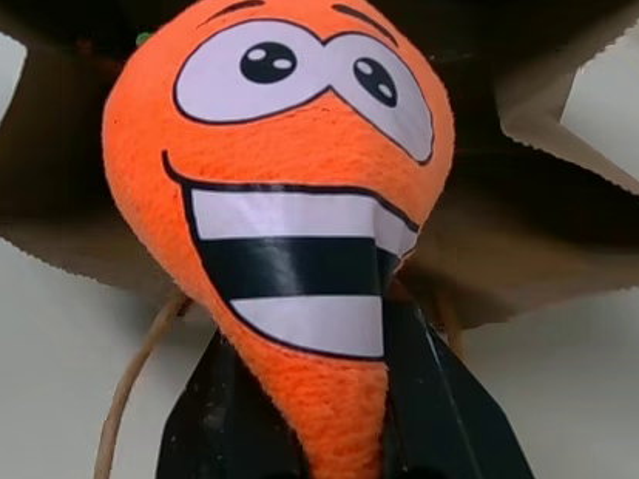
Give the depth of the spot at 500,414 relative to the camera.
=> ~6.6 centimeters
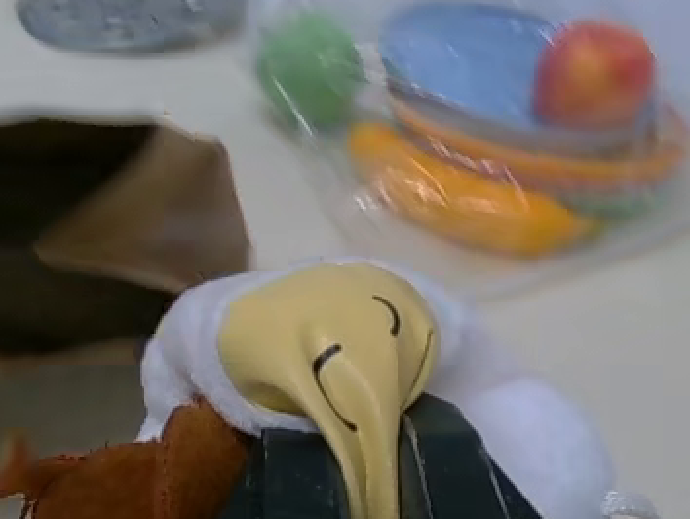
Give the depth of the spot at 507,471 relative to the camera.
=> ~9.8 centimeters
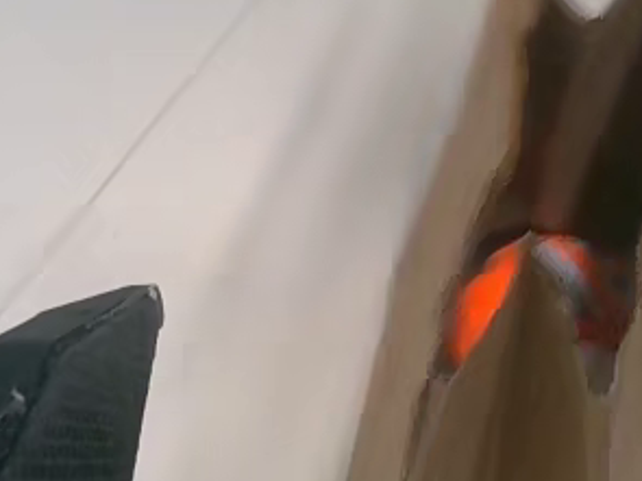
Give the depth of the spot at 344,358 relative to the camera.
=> ~32.6 centimeters
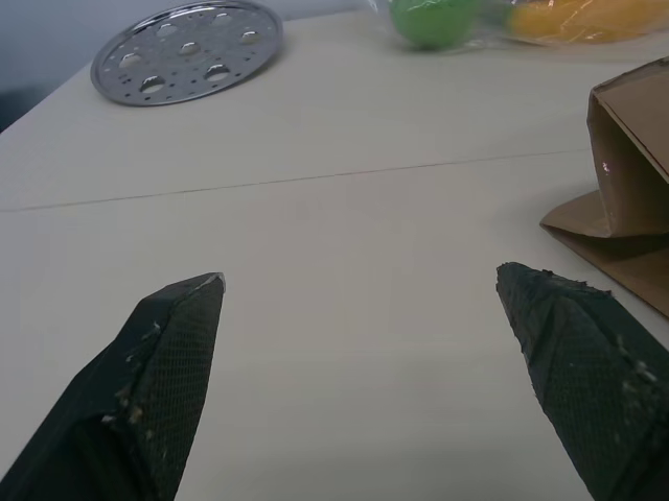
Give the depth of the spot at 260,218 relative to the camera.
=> ~25.9 centimeters
